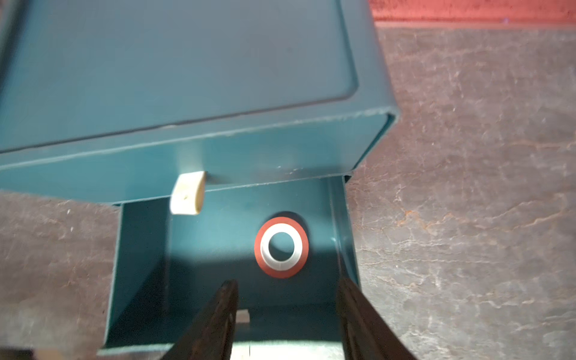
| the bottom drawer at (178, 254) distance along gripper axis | 0.090 m |
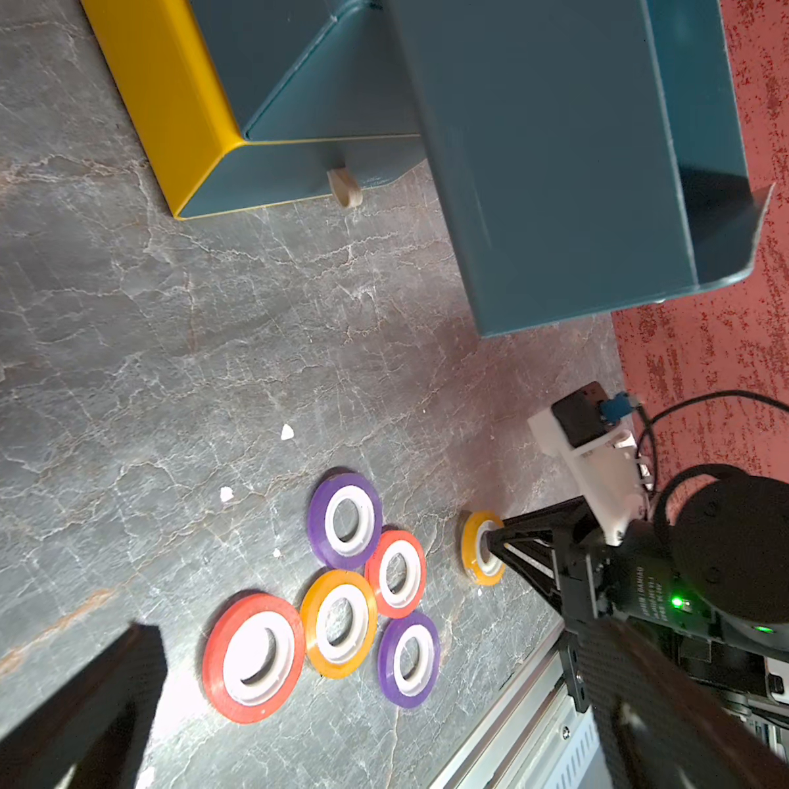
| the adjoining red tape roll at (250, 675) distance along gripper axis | 0.079 m |
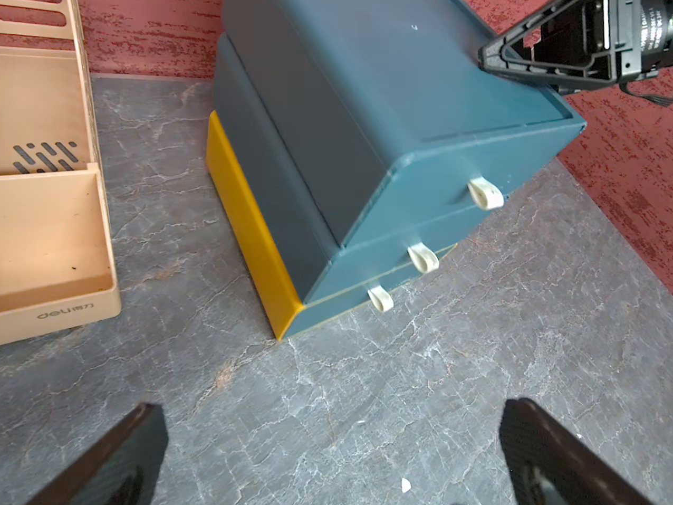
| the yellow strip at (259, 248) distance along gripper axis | 0.194 m |
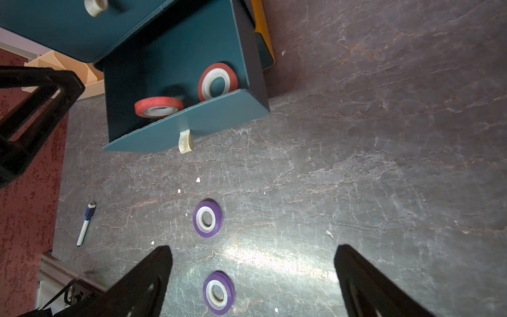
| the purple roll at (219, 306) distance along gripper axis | 0.085 m |
